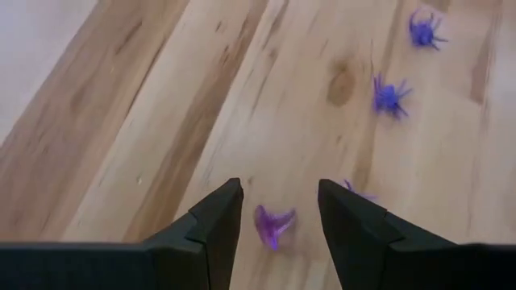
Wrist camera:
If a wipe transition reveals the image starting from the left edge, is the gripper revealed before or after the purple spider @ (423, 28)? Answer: Before.
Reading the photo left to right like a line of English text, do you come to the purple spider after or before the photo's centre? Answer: After.
